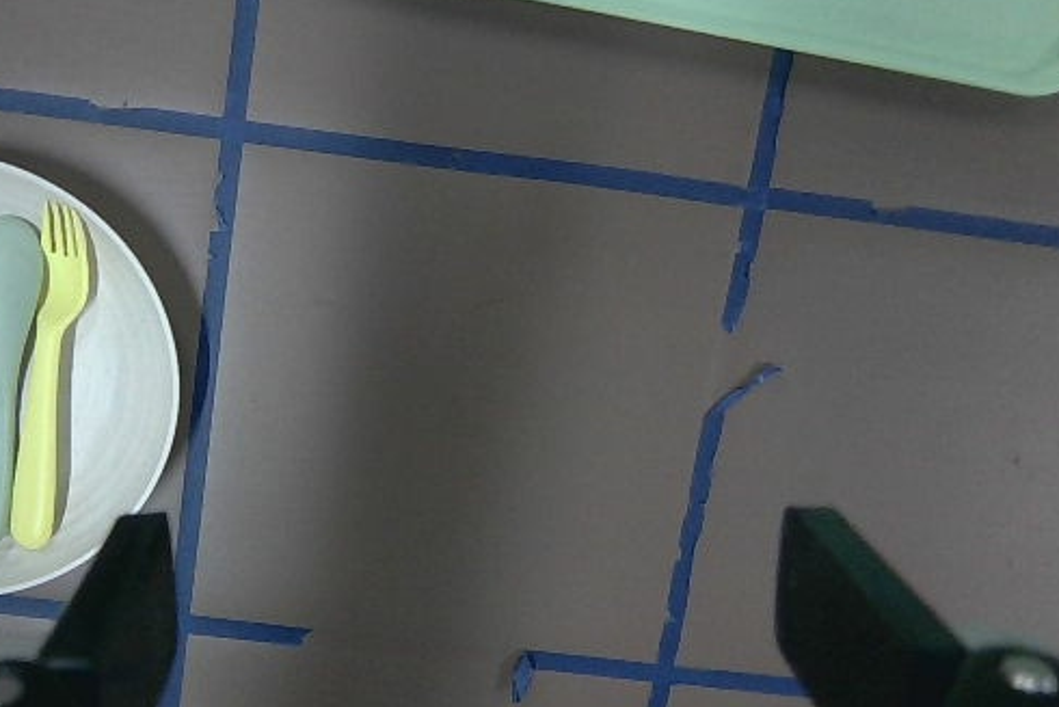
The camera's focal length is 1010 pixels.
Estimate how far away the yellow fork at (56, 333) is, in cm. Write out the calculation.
True size ≈ 15.6 cm
Edges: (32, 548), (71, 209)
Apparent size = √((71 - 32)² + (548 - 209)²) = 341 px
Distance = focal length · true size / apparent size = 1010 · 15.6 / 341 = 46.2 cm
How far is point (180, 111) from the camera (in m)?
0.447
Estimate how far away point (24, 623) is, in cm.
48.8
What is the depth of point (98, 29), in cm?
44.0
